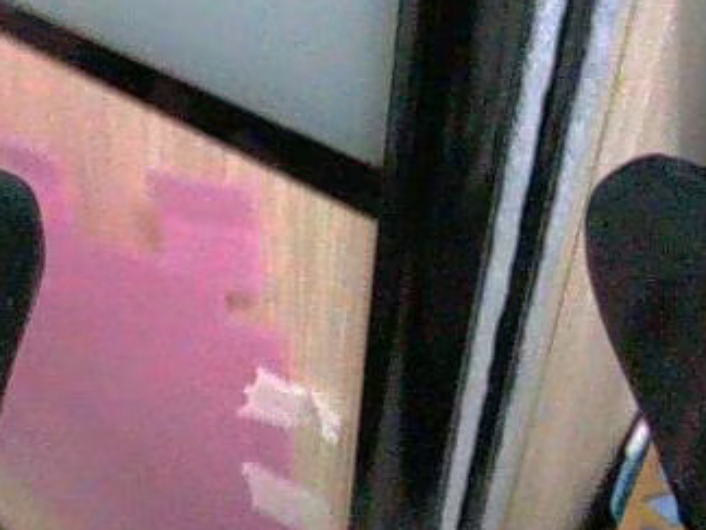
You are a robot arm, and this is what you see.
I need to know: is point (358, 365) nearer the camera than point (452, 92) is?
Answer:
No
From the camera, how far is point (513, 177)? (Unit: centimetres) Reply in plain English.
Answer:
It's roughly 27.3 cm from the lens.
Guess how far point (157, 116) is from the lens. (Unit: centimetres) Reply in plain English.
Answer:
Point (157, 116) sits about 36.3 cm away.
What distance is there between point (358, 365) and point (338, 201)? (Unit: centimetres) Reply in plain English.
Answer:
About 7.0 cm apart.
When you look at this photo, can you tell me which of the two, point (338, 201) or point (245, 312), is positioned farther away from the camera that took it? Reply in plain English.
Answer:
Point (245, 312) is the farther one.
